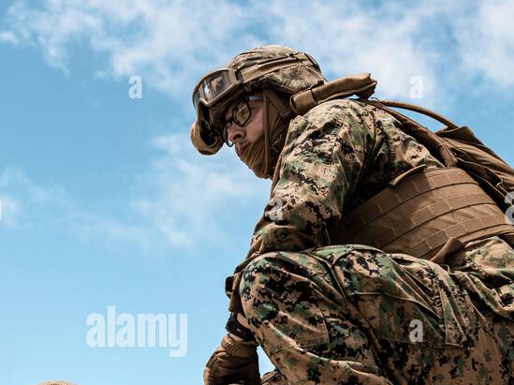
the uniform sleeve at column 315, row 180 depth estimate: 259.6 centimeters
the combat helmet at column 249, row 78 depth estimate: 290.3 centimeters
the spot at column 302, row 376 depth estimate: 248.1 centimeters
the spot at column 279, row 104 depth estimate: 293.4 centimeters
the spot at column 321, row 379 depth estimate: 246.8 centimeters
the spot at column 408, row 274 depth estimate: 251.7 centimeters
